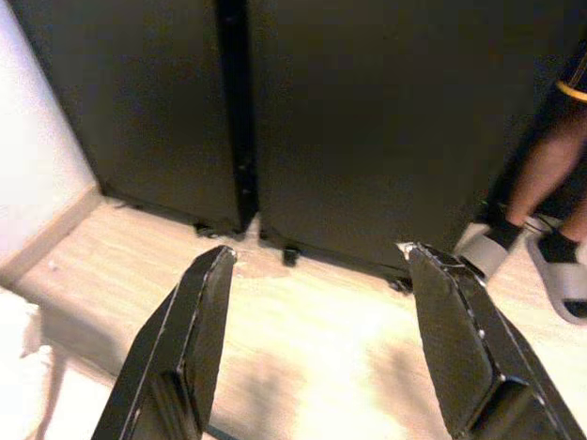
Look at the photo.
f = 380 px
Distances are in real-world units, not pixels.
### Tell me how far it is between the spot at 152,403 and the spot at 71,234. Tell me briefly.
1241 mm

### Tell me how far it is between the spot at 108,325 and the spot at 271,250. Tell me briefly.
454 mm

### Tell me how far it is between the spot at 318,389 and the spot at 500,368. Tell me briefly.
861 mm

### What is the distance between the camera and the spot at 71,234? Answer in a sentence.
It's 1136 mm away.

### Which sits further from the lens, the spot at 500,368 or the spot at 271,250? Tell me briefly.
Looks like the spot at 271,250.

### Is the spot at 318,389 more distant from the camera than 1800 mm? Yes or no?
No.

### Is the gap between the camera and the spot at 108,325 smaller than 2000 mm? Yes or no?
Yes.

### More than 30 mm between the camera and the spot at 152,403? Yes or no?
Yes.

